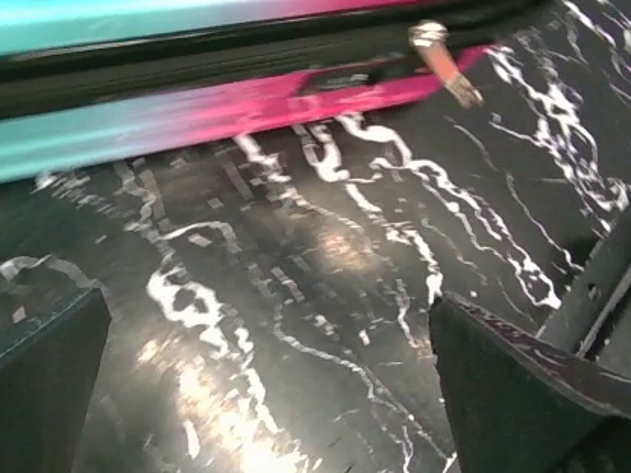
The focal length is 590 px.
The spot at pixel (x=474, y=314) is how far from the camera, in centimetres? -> around 13 cm
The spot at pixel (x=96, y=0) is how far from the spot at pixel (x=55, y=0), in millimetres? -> around 13 mm
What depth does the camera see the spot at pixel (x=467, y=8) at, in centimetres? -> around 28 cm
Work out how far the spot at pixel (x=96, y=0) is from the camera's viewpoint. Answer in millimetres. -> around 180 mm
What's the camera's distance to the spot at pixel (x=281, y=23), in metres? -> around 0.23 m
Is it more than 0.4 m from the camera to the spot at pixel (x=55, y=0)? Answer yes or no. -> no
